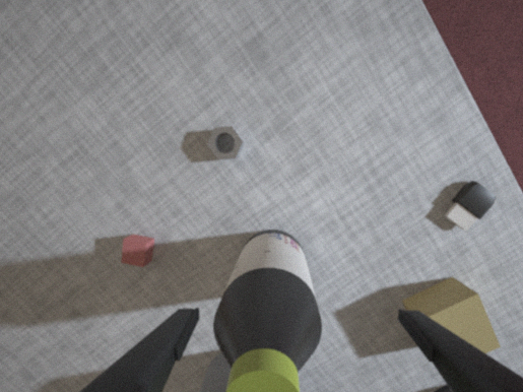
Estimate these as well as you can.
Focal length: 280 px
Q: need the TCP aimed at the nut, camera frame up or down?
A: up
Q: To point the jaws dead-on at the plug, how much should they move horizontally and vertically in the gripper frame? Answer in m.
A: 0.164 to the right; 0.016 up
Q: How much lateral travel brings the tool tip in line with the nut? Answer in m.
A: 0.058 to the left
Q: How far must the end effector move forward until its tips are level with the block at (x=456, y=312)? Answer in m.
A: 0.119
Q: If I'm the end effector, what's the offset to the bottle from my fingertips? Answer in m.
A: 0.013 to the left; 0.020 down; 0.017 forward
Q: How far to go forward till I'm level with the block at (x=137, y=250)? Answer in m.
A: 0.144
